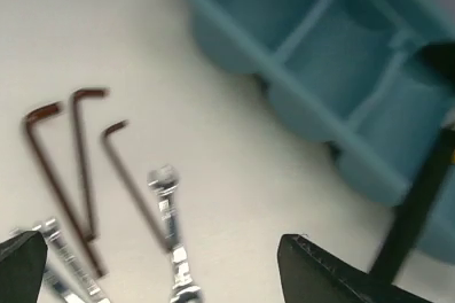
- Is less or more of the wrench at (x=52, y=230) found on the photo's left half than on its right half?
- more
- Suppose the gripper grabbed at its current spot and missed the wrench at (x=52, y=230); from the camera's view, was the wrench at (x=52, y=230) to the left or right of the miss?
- left
